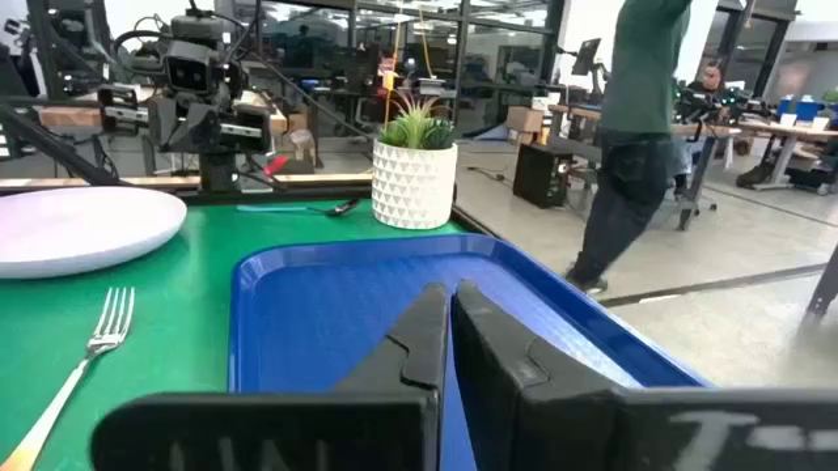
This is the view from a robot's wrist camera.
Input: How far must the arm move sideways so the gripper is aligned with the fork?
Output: Left by 285 mm
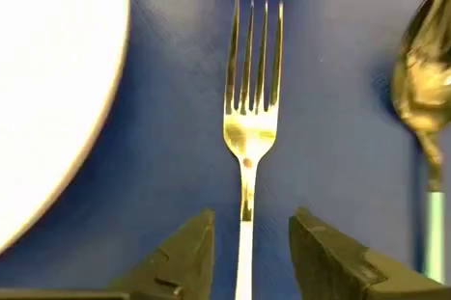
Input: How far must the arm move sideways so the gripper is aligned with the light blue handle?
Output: Right by 76 mm
